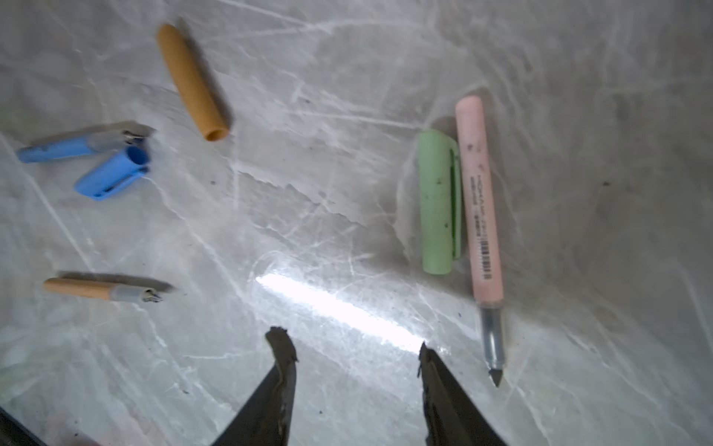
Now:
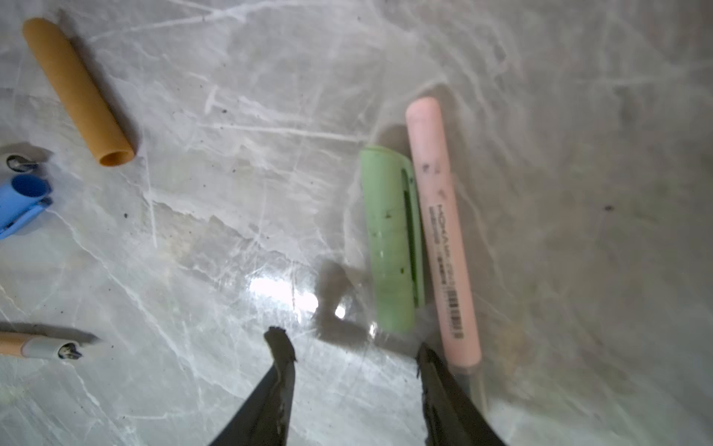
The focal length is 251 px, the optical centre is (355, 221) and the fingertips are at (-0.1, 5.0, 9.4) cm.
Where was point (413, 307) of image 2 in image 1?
[451, 258]
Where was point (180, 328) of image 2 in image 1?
[249, 278]
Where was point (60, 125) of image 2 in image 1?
[166, 108]
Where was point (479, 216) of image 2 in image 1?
[506, 188]
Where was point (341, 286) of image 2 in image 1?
[391, 243]
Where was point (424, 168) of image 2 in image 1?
[468, 147]
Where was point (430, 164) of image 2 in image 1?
[473, 145]
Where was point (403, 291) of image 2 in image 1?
[445, 242]
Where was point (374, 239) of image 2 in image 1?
[425, 201]
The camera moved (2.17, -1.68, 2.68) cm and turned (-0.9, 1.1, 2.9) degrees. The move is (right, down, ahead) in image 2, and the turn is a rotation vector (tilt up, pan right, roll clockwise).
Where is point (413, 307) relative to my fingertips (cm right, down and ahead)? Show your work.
Same point in image 1: (451, 258)
Lens distortion: small
Without the rotation = (451, 258) rotated by (0.9, -1.1, -2.9) degrees = (447, 249)
Parallax in y = 249 - 307 = -58 px
Pixels from centre = 249 - 221 = 28 px
Depth = (focal length × move down - pixels from centre × move ahead) / parallax = (251 × (-1.68) - 28 × 2.68) / (-58) = (-421.68 - 75.04) / (-58) = -496.72 / (-58) = 8.6 cm
Right of the camera ≈ 2.0 cm
Down from the camera ≈ 2.7 cm
Offset = (right, down, depth) - fingertips = (2.0, 2.7, 8.6) - (-0.1, 5.0, 9.4) = (2.1, -2.3, -0.8) cm
Between the fingers? no
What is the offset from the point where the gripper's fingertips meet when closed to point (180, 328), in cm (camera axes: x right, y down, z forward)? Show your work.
Same point in image 1: (249, 278)
Lens distortion: small
Without the rotation = (249, 278) rotated by (0.9, -1.1, -2.9) degrees = (247, 280)
Parallax in x = 247 - 180 = 67 px
Pixels from centre = 247 - 355 = -108 px
Depth = (focal length × move right - pixels from centre × move ahead) / parallax = (251 × 2.17 - (-108) × 2.68) / 67 = (544.67 - (-289.44)) / 67 = 834.11 / 67 = 12.4 cm
Right of the camera ≈ -8.7 cm
Down from the camera ≈ 5.0 cm
Offset = (right, down, depth) - fingertips = (-8.7, 5.0, 12.4) - (-0.1, 5.0, 9.4) = (-8.6, 0.0, 3.0) cm
Between the fingers? no
